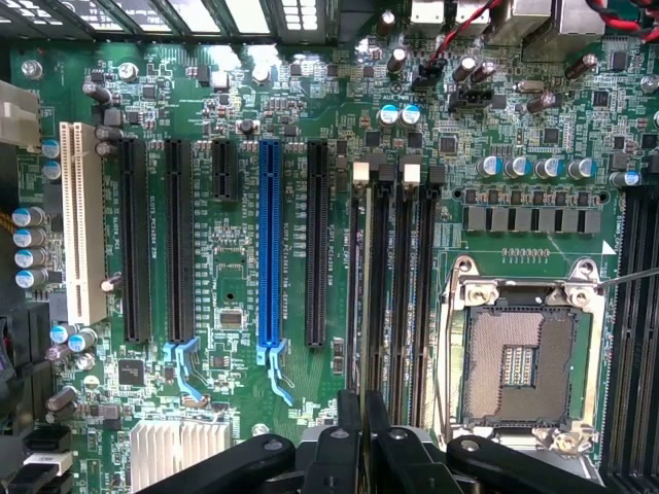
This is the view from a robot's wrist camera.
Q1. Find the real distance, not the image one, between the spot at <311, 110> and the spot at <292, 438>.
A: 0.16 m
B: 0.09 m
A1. A

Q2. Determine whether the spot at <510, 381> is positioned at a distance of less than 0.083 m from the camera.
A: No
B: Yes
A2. A

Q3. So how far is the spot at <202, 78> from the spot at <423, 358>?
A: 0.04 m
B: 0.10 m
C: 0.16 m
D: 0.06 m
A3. C

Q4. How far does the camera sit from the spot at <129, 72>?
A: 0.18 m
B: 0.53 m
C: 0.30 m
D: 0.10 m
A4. A

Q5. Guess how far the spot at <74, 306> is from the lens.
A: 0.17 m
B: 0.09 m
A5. A

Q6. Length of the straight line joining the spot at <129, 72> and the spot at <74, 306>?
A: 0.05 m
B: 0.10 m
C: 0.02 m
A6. B

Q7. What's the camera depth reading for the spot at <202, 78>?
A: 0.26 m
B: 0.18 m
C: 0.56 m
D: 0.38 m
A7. B

